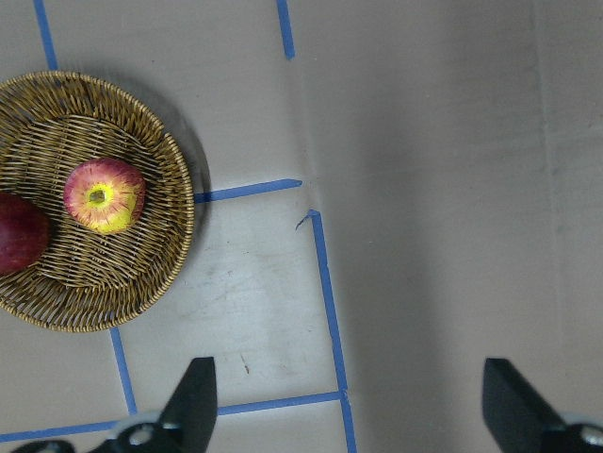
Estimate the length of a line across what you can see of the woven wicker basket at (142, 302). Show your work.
Real size: about 24.3 cm
Edges: (97, 77), (97, 330)
Size in the image = 330 - 77 = 253 px
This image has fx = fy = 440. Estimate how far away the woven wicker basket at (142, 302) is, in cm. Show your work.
Depth = focal length * real size / size in the image = 440 * 24.3 / 253 = 42.3 cm
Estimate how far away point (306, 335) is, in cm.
47.7
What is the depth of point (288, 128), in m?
0.440
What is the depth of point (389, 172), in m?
0.445
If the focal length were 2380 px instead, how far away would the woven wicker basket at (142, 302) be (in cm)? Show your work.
Depth = focal length * real size / size in the image = 2380 * 24.3 / 253 = 228.6 cm
